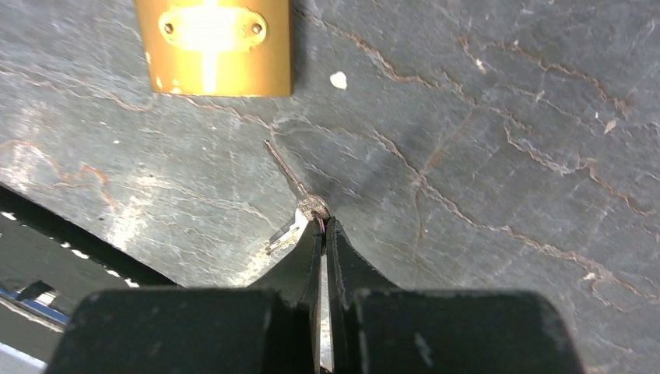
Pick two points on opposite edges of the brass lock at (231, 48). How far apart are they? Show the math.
Actual span: about 5.6 cm
Edge pixels: (144, 48), (291, 48)
Span in the image = 291 - 144 = 147 px
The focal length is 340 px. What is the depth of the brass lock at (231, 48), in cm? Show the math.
Depth = focal length * actual span / span in the image = 340 * 5.6 / 147 = 13.0 cm
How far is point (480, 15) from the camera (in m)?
0.122
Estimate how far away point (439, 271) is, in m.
0.175
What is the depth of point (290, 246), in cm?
17.7
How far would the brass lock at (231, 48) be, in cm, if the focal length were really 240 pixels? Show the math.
Depth = focal length * actual span / span in the image = 240 * 5.6 / 147 = 9.1 cm
